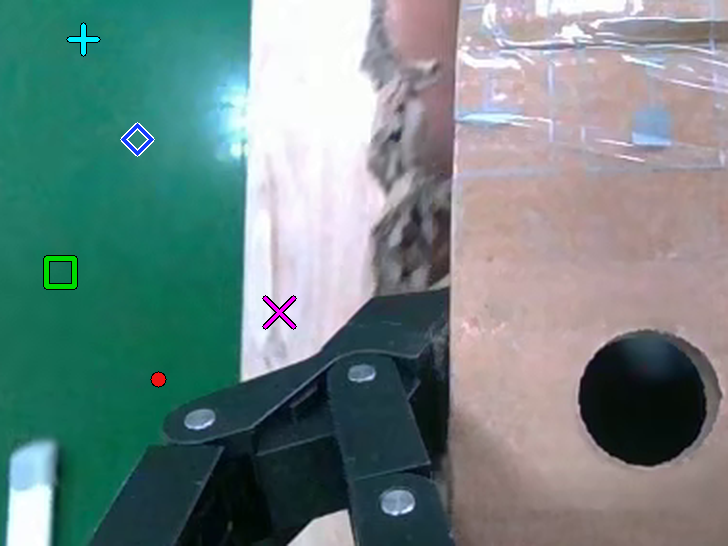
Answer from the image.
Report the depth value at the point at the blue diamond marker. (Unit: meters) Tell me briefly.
Estimated at 0.487 metres.
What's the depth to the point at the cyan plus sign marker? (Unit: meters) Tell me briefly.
Looks like 0.508 metres.
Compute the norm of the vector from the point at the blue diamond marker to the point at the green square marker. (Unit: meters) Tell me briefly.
Roughly 0.085 metres in a straight line.
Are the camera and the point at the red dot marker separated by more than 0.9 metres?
no
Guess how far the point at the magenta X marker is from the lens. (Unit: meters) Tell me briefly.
Approximately 0.438 metres.
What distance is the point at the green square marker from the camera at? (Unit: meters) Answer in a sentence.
The point at the green square marker sits about 0.501 metres away.
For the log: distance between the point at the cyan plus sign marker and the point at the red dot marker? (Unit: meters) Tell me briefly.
0.198 metres
